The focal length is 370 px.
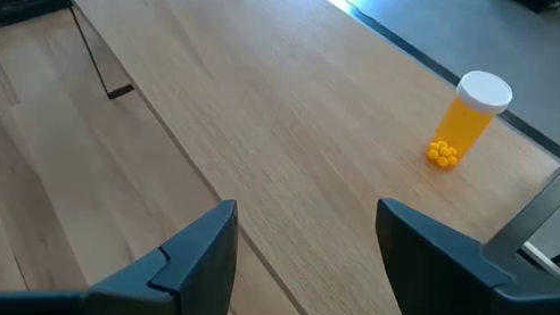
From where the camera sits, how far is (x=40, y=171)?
0.39 metres

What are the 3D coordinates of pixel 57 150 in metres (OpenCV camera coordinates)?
(-0.245, -0.008, 0.403)

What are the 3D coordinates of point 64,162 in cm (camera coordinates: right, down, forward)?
(-23.2, 0.5, 39.4)

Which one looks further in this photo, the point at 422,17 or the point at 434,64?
the point at 422,17

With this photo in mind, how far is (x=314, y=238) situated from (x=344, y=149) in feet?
0.21

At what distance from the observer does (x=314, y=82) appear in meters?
0.28

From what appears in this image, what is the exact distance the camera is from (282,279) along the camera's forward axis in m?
0.19

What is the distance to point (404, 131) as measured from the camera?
9.90 inches

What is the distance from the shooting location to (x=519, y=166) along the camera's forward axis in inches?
9.41

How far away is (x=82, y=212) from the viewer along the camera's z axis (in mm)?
361

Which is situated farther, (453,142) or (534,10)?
(534,10)

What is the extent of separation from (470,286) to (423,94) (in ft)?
0.76

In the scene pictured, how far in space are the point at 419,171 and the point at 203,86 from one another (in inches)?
6.28

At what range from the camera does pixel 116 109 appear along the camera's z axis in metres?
0.44

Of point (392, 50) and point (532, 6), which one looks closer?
point (392, 50)

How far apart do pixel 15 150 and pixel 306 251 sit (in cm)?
37.0

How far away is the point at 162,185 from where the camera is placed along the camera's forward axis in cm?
38.4
